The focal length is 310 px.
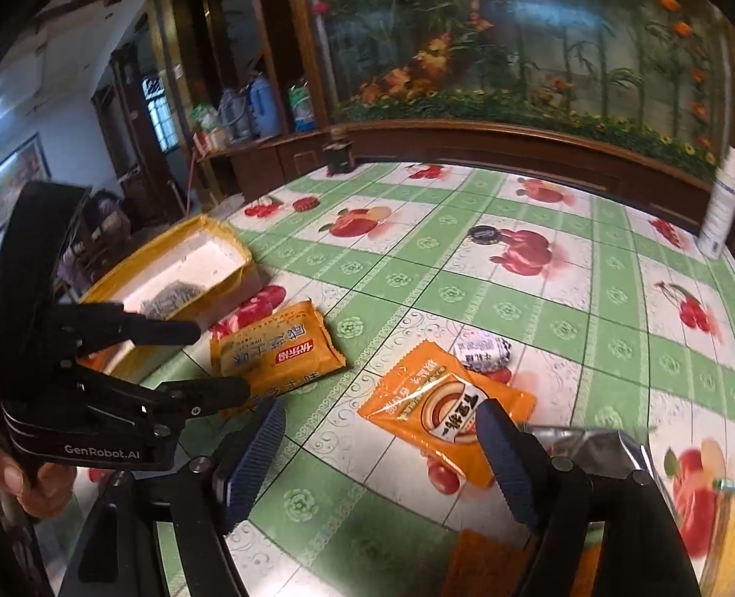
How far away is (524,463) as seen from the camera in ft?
0.222

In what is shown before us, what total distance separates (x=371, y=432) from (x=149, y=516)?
0.441ft

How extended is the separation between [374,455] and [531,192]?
41.3 centimetres

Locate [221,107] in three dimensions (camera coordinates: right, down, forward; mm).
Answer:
(-812, -1073, 1333)

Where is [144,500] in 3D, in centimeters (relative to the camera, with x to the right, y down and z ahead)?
(-6.2, 5.3, 5.3)

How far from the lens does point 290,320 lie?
229mm

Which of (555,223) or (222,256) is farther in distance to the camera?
(222,256)

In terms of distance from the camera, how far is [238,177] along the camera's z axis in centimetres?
157.9

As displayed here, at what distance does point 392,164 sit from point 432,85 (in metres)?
0.754

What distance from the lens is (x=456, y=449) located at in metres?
0.143

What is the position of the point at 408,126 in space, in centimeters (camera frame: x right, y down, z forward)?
(15.4, -68.7, 108.0)

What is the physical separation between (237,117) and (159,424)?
1760 mm

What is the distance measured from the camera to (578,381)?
0.165 m

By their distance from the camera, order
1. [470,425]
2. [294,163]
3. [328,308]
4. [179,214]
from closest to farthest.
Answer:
1. [470,425]
2. [328,308]
3. [294,163]
4. [179,214]

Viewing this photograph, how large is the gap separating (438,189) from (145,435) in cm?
44.9

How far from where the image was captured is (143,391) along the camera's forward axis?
0.103 metres

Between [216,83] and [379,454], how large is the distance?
7.836ft

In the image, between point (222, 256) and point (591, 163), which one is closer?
point (222, 256)

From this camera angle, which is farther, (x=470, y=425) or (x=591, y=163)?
(x=591, y=163)

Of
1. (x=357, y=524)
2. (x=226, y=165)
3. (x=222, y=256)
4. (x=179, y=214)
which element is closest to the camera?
(x=357, y=524)

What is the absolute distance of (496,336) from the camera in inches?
8.19

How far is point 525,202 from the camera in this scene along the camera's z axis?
36.9 centimetres

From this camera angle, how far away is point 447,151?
108.1 cm
